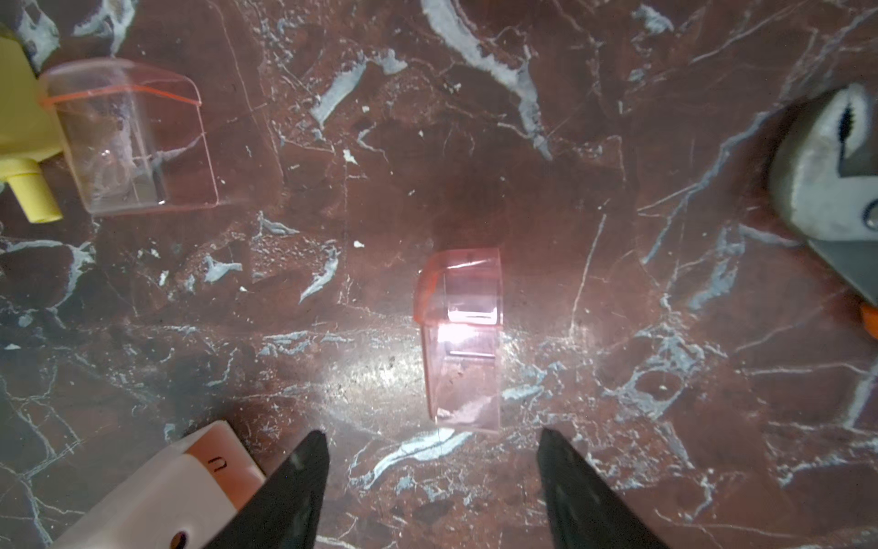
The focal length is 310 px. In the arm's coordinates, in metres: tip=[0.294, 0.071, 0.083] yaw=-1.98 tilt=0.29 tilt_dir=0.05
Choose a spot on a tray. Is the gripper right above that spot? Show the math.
Tray: pixel (463, 342)
Spot straight below the gripper: (451, 342)
Gap right in the picture ≈ 0.006 m
Gap up in the picture ≈ 0.001 m
Picture right, in the arm's axes = (cos(yaw), sin(yaw)) = (cos(-1.98), sin(-1.98)) = (-0.398, -0.917)
Picture up, in the arm's axes = (-sin(yaw), cos(yaw)) = (0.917, -0.398)
Move = gap right × picture right + gap up × picture up = 0.006 × (-0.398, -0.917) + 0.001 × (0.917, -0.398) = (-0.001, -0.006) m
Target = tip + move = (0.294, 0.071) + (-0.001, -0.006) = (0.293, 0.065) m
Length of the move = √((-0.001)² + (-0.006)²) = 0.006 m
Lined up (within 0.02 m)? 0.006 < 0.02, so yes
